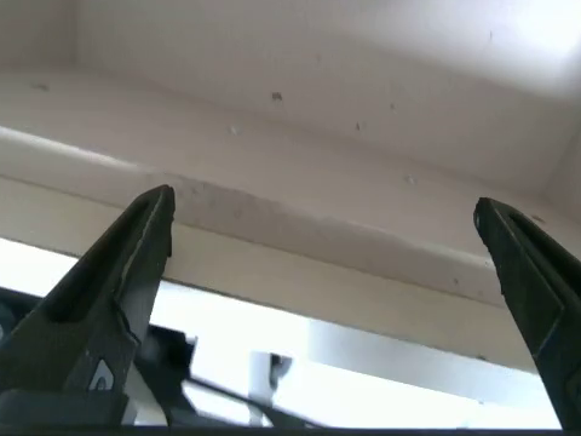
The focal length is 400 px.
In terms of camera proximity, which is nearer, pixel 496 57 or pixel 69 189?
pixel 69 189

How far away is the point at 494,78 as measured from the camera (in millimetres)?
239

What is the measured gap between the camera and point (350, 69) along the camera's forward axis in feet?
0.804

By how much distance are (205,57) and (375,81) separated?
10.9 cm

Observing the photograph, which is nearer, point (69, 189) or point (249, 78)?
point (69, 189)

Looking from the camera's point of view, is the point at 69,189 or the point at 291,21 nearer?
the point at 69,189

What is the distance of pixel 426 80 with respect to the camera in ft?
0.800

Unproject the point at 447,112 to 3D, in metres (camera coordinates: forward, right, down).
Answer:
(0.250, 0.101, -0.068)

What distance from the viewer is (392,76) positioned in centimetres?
24.5

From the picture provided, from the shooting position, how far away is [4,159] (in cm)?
14.0

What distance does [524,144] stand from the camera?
25.4cm

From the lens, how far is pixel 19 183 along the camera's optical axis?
144mm

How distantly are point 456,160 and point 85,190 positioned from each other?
223mm

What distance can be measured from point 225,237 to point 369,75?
156 mm

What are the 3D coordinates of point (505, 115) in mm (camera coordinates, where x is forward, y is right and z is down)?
(248, 138, -66)

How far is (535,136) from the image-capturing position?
0.825ft

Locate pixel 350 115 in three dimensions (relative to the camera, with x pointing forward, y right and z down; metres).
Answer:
(0.257, 0.039, -0.067)

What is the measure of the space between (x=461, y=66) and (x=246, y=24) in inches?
5.30

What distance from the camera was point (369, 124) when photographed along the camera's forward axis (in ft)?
0.846

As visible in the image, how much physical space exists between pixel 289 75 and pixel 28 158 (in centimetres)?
15.9

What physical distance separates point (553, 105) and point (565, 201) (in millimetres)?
61
